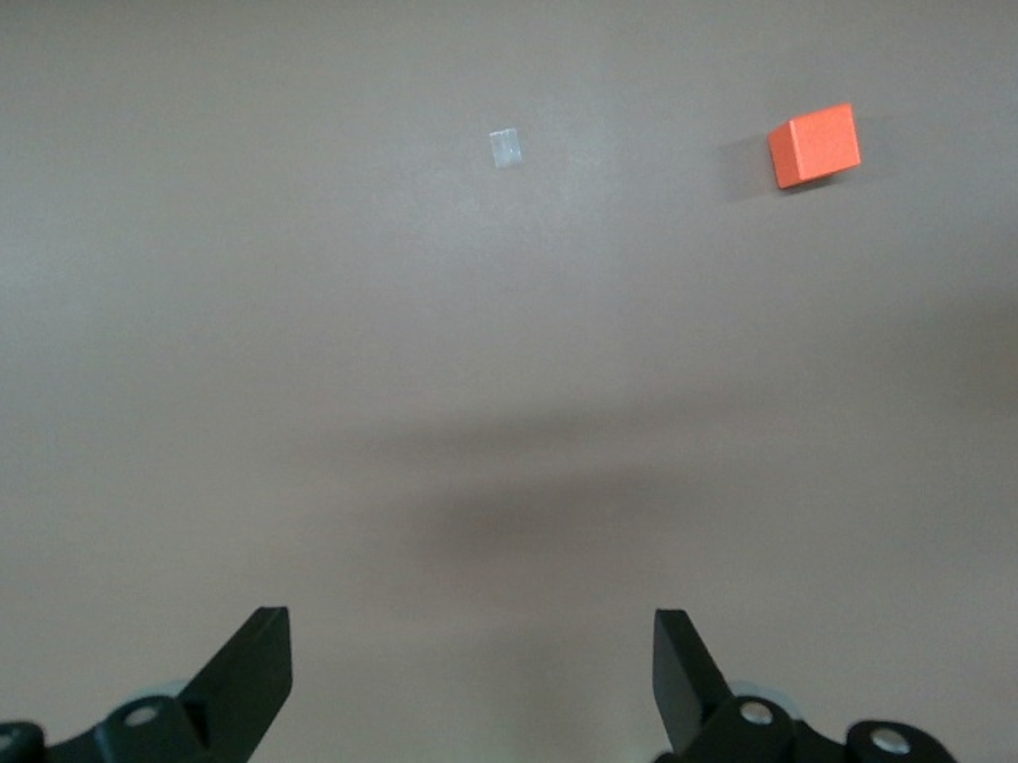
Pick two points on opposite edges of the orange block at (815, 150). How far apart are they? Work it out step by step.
Physical span ≈ 4.9 cm
Edges: (806, 115), (823, 175)
Apparent span = √((823 - 806)² + (175 - 115)²) = 62 px
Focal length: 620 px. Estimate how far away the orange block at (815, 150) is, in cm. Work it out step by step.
Depth = focal length × physical span / apparent span = 620 × 4.9 / 62 = 49.0 cm
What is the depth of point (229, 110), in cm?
54.6
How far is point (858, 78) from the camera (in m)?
0.524
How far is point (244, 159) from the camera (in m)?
0.553
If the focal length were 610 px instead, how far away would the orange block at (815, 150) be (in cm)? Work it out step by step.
Depth = focal length × physical span / apparent span = 610 × 4.9 / 62 = 48.2 cm
